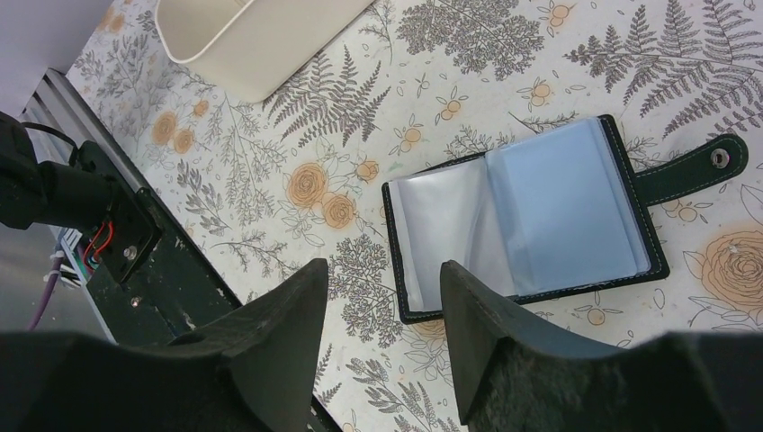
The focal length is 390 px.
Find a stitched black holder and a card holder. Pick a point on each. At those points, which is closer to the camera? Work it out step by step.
Stitched black holder: at (713, 162), depth ≈ 19.1 cm
Card holder: at (472, 218), depth ≈ 26.0 cm
Comparison: 19.1 < 26.0
Closer: stitched black holder
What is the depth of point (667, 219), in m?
0.22
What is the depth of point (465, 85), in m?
0.29
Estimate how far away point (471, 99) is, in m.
0.28
